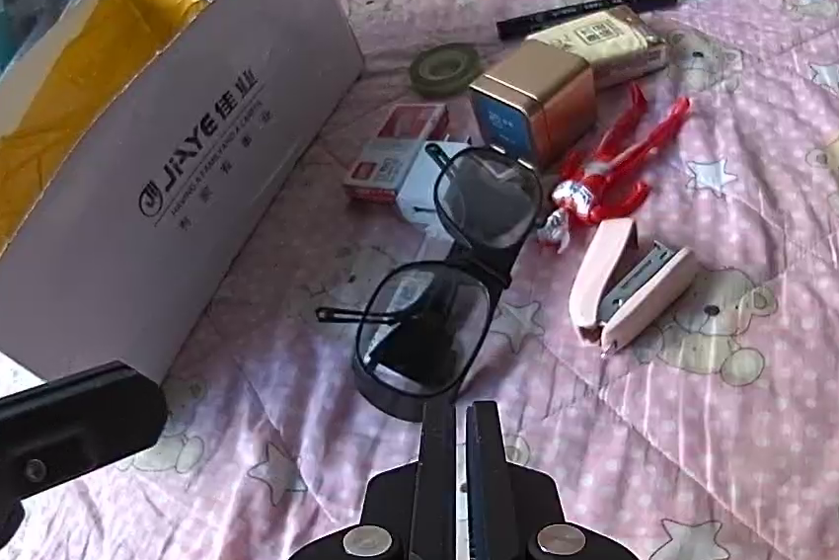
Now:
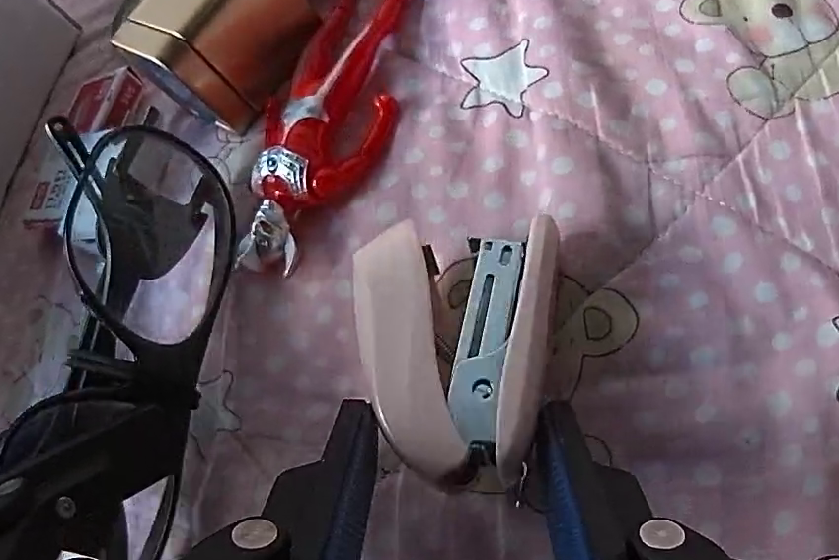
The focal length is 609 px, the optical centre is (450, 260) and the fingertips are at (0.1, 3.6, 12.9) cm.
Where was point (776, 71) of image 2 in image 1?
out of view
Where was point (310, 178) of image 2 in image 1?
[593, 206]
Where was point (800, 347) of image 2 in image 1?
out of view
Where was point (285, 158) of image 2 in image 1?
[581, 191]
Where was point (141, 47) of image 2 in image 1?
[507, 98]
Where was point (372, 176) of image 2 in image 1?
[633, 213]
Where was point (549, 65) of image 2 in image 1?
[738, 174]
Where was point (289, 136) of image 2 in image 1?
[584, 180]
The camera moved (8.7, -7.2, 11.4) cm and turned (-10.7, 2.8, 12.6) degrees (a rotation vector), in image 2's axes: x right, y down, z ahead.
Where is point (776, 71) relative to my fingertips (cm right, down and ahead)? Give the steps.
In image 1: out of view, so can't triangulate
Depth by eye ≈ 14.6 cm
Right of the camera ≈ 9.0 cm
Down from the camera ≈ -5.2 cm
From the fingertips = (right, down, depth) - fingertips = (9.0, -5.2, 14.6) - (0.1, 3.6, 12.9) = (8.9, -8.8, 1.7) cm
If I closed now, would that point be between the fingertips? no
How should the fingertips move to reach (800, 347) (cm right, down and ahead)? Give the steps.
In image 1: out of view, so can't triangulate
Depth by eye ≈ 11.9 cm
Right of the camera ≈ 7.8 cm
Down from the camera ≈ 1.9 cm
From the fingertips = (right, down, depth) - fingertips = (7.8, 1.9, 11.9) - (0.1, 3.6, 12.9) = (7.7, -1.7, -1.0) cm
If I closed now, would that point be between the fingertips? no
